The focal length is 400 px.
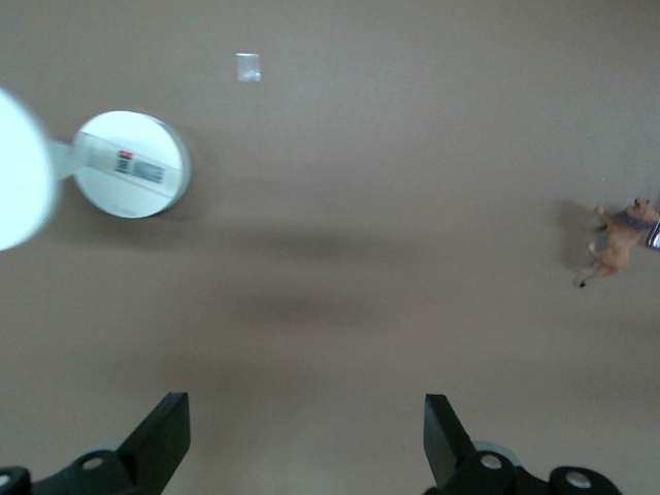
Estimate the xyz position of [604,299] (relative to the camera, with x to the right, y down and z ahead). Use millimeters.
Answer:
(381, 67, 555)

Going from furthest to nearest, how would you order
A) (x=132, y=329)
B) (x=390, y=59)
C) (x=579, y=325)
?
(x=579, y=325)
(x=132, y=329)
(x=390, y=59)

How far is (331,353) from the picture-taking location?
21.57 inches

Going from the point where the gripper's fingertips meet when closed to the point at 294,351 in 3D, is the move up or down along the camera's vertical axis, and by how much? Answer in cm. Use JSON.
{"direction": "down", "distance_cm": 7.3}

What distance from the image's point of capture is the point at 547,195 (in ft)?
1.685

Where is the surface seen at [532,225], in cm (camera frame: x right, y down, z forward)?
(26.2, -3.5, 52.2)

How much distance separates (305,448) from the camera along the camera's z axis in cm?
58.3

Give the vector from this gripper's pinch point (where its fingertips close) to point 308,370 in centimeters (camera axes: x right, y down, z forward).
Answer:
(-2.3, 10.2, 38.8)

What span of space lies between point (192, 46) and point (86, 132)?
15.0 cm

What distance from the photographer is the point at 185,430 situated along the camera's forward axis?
14.7 cm

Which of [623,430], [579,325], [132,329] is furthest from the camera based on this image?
[623,430]

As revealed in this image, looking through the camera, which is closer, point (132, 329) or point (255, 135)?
point (255, 135)

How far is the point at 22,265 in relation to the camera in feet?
1.615

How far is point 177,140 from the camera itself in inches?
17.84

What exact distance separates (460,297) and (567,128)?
9.89 inches

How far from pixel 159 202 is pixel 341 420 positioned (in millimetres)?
385

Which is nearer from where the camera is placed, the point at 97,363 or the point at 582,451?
the point at 97,363

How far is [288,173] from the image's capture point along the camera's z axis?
48.6cm

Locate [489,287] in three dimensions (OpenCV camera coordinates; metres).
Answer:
(0.211, 0.048, 0.539)

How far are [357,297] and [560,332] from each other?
297mm

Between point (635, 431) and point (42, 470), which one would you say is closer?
point (42, 470)

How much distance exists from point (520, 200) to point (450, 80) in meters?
0.176

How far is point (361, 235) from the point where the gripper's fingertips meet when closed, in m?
0.359

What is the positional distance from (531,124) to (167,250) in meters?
0.479

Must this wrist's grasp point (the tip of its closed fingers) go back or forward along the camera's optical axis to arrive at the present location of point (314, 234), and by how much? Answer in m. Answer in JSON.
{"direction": "forward", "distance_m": 0.342}

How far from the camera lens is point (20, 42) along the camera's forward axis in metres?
0.434

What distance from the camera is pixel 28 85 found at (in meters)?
0.444
